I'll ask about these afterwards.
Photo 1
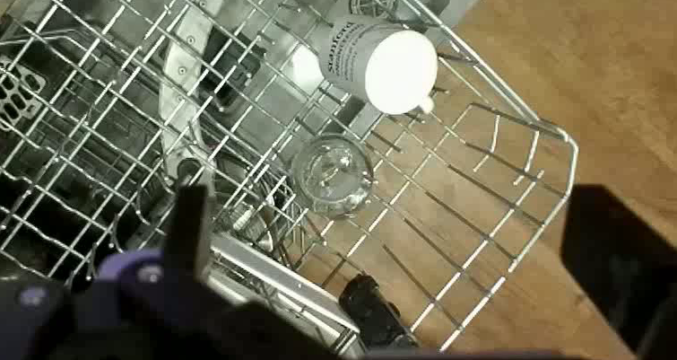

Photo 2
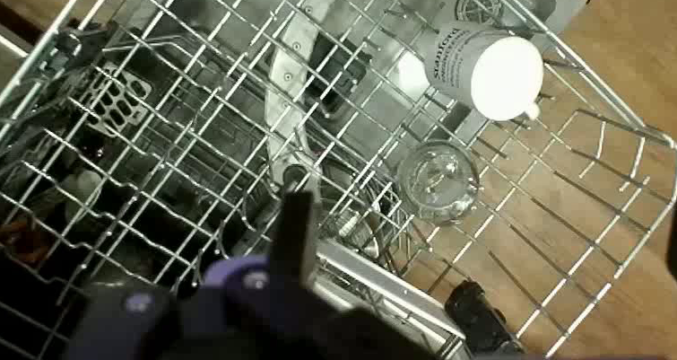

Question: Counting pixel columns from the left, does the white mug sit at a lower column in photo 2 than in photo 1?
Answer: no

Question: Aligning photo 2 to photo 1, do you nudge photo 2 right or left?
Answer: left

